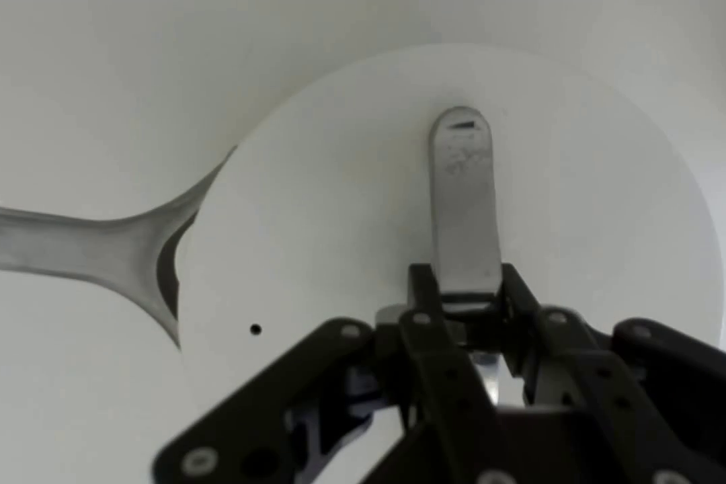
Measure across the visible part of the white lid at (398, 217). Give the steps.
True size ≈ 18.2 cm
Edges: (184, 246), (694, 178)
Size in the image = √((694 − 184)² + (246 − 178)²) = 515 px
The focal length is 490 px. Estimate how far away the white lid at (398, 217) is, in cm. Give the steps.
Distance from the camera = focal length × true size ÷ size in the image = 490 × 18.2 ÷ 515 = 17.3 cm
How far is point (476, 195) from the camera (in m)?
0.16
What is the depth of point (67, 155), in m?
0.30
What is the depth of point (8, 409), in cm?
32.6
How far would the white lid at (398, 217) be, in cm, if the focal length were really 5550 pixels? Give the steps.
Distance from the camera = focal length × true size ÷ size in the image = 5550 × 18.2 ÷ 515 = 196.1 cm
